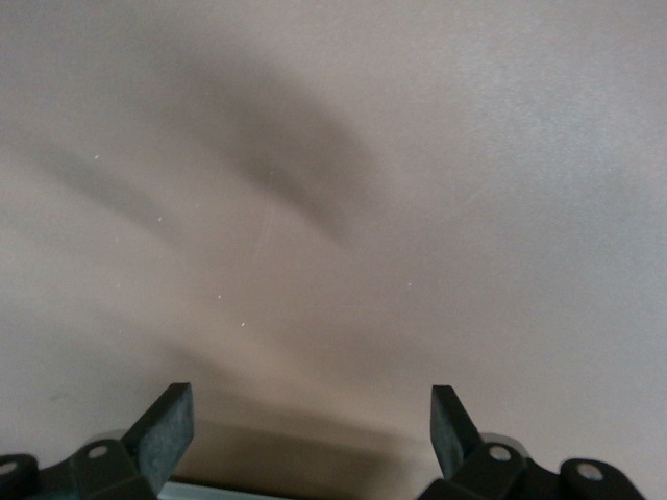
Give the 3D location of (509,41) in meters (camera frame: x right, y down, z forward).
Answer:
(0.072, -0.089, 0.167)

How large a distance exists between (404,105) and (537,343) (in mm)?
180

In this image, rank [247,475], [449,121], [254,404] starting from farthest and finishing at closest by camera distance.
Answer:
[247,475], [254,404], [449,121]

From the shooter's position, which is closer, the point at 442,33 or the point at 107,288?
the point at 442,33

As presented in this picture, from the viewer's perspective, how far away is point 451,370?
28.1 cm

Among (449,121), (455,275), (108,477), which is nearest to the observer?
(108,477)

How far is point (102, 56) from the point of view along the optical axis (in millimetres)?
175

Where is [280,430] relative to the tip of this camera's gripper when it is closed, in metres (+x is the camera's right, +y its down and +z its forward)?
(-0.035, 0.082, 0.165)

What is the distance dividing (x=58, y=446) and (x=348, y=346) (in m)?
0.284

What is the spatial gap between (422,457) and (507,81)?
0.303 meters

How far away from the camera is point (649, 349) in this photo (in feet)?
0.865

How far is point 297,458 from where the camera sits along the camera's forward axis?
1.155 feet

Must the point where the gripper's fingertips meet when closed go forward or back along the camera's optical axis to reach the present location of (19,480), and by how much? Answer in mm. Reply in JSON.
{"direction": "back", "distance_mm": 69}

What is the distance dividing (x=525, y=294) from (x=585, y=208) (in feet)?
0.197

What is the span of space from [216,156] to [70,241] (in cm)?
10.6

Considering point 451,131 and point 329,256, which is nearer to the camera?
point 451,131

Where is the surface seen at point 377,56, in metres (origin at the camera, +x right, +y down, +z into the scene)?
(0.018, -0.085, 0.172)

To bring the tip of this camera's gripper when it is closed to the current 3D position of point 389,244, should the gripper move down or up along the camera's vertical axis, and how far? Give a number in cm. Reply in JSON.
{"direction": "up", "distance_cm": 6.8}

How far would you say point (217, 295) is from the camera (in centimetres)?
24.9

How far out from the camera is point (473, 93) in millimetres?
179

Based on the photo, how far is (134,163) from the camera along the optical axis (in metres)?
0.202

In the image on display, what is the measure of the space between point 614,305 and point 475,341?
0.278 ft

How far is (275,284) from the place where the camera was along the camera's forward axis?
9.59 inches

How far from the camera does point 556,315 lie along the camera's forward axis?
25.0 centimetres

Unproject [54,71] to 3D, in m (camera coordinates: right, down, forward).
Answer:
(-0.126, -0.082, 0.179)

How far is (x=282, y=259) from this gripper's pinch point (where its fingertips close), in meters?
0.093

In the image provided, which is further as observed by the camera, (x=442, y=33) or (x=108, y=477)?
(x=442, y=33)
